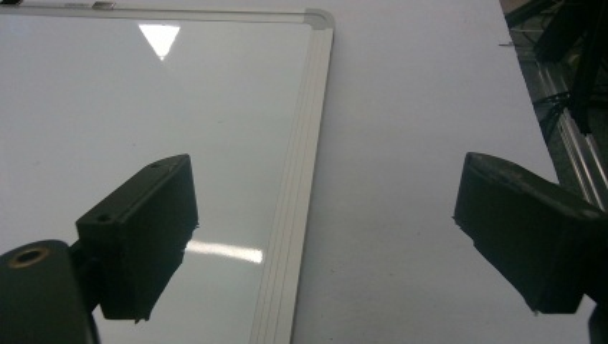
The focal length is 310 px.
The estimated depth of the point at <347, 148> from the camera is 19.0 cm.
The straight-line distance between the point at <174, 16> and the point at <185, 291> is 23.6 cm.
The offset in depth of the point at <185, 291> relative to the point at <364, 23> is -10.6 cm.
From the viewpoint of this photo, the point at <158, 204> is 7.6 cm away.
